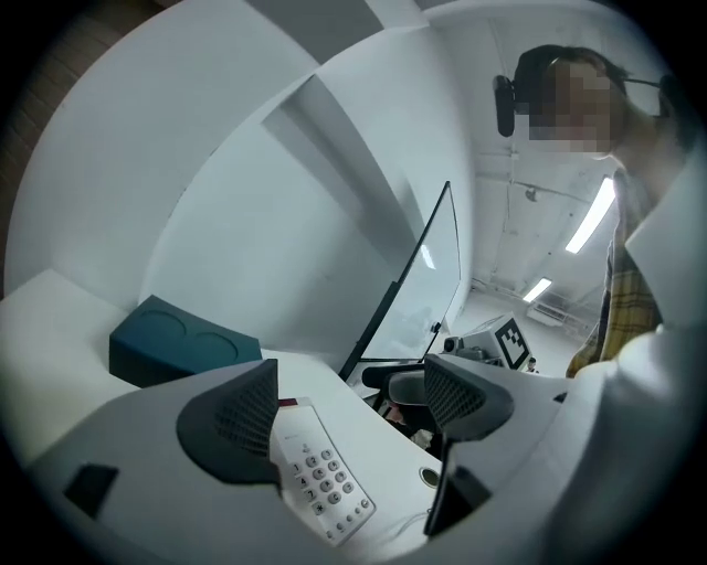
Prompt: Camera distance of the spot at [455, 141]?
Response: 96.6 centimeters

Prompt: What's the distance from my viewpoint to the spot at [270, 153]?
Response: 41.5 centimeters

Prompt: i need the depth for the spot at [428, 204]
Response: 88.1 centimeters

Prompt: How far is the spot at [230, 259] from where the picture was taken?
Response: 44.9 centimeters

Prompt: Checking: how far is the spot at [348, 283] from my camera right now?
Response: 85.7 centimeters

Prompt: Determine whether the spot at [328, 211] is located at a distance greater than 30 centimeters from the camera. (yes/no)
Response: yes

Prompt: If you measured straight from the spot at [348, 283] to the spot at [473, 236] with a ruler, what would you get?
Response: 251.4 centimeters

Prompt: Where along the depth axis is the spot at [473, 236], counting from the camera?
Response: 228.1 centimeters

